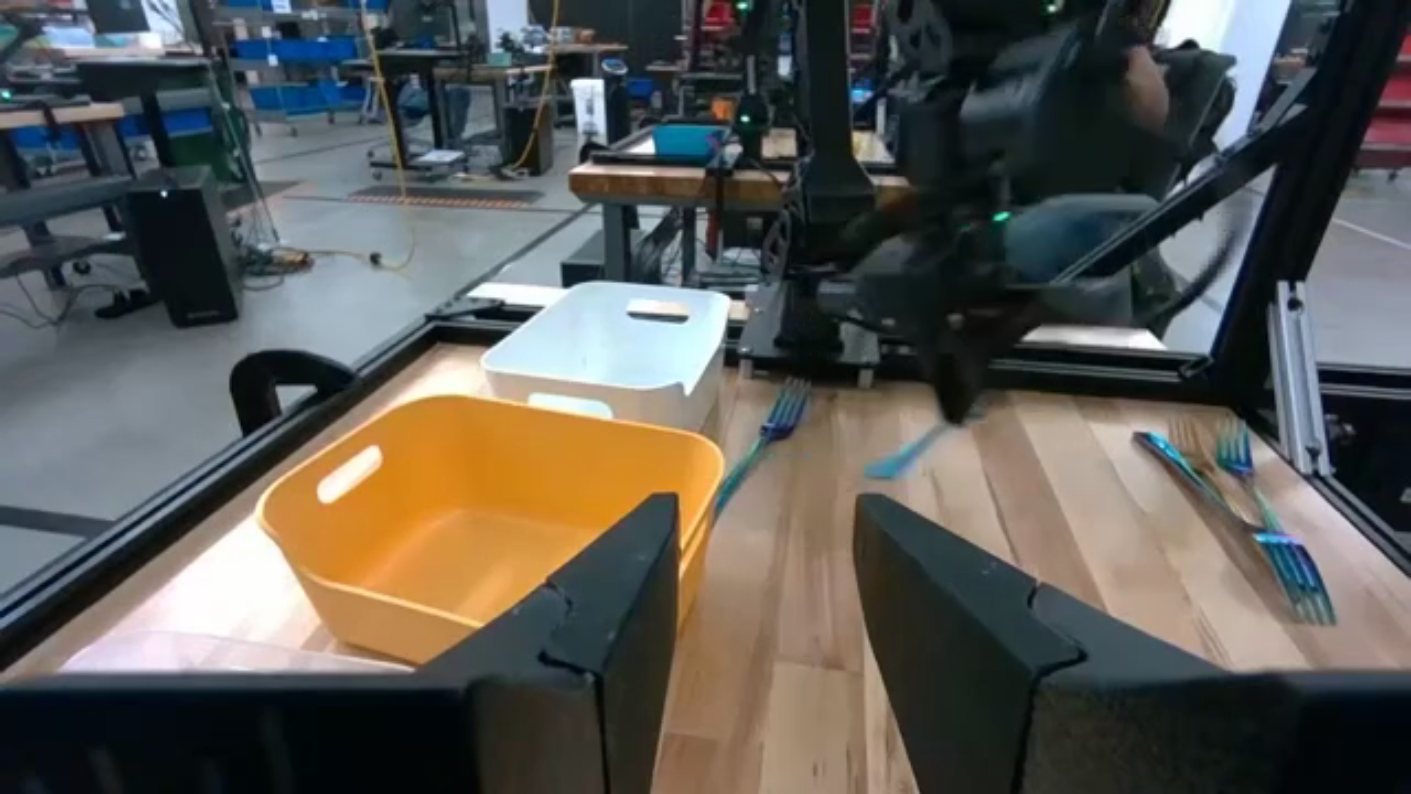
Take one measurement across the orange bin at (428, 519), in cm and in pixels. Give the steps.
Physical size ≈ 21.3 cm
Edges: (284, 553), (719, 481)
Apparent size = √((719 - 284)² + (553 - 481)²) = 441 px
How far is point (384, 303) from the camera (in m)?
3.202
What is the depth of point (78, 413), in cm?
231.5
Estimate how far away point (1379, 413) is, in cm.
58.9
